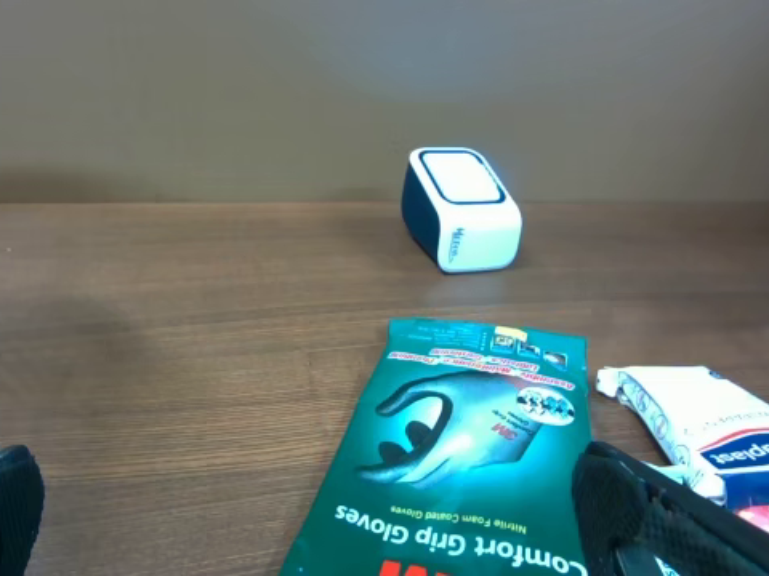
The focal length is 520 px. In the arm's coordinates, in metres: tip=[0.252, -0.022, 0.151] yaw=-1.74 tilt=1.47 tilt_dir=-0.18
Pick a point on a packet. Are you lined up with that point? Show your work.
Packet: at (446, 496)
Spot straight below the gripper: below the image
Offset right in the image ≈ 0.078 m
Offset up in the image ≈ 0.103 m
Image right, in the arm's axes = (cos(yaw), sin(yaw)) = (cos(-1.74), sin(-1.74)) = (-0.168, -0.986)
Image up, in the arm's axes = (-sin(yaw), cos(yaw)) = (0.986, -0.168)
Move = offset right * image right + offset up * image up = 0.078 * (-0.168, -0.986) + 0.103 * (0.986, -0.168) = (0.088, -0.094) m
Goal = tip + move = (0.252, -0.022) + (0.088, -0.094) = (0.340, -0.116) m
Length of the move = sqrt(0.088^2 + (-0.094)^2) = 0.129 m
Lined up (within 0.02 m)? 0.129 >= 0.02, so no
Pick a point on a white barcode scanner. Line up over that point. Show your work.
White barcode scanner: at (460, 210)
Spot straight below the gripper: below the image
Offset right in the image ≈ 0.144 m
Offset up in the image ≈ 0.383 m
Image right, in the arm's axes = (cos(yaw), sin(yaw)) = (cos(-1.74), sin(-1.74)) = (-0.168, -0.986)
Image up, in the arm's axes = (-sin(yaw), cos(yaw)) = (0.986, -0.168)
Move = offset right * image right + offset up * image up = 0.144 * (-0.168, -0.986) + 0.383 * (0.986, -0.168) = (0.353, -0.206) m
Goal = tip + move = (0.252, -0.022) + (0.353, -0.206) = (0.605, -0.228) m
Length of the move = sqrt(0.353^2 + (-0.206)^2) = 0.409 m
Lined up before moving (within 0.02 m)? 0.409 >= 0.02, so no
